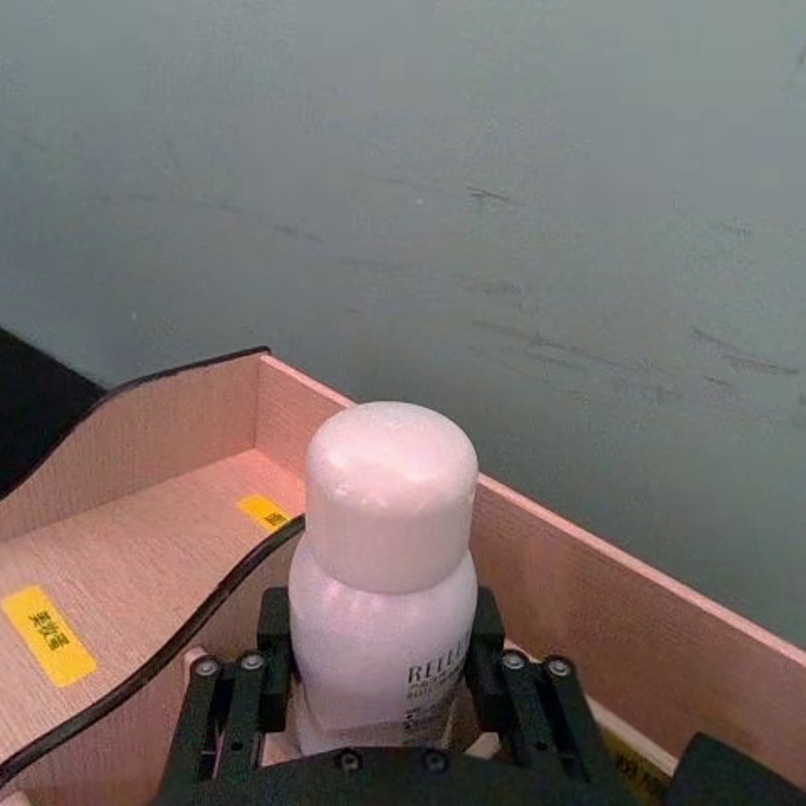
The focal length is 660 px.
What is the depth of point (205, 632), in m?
0.205
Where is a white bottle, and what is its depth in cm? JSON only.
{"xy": [382, 583], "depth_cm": 12.5}
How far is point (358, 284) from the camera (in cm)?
36.8
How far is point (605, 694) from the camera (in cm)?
23.0
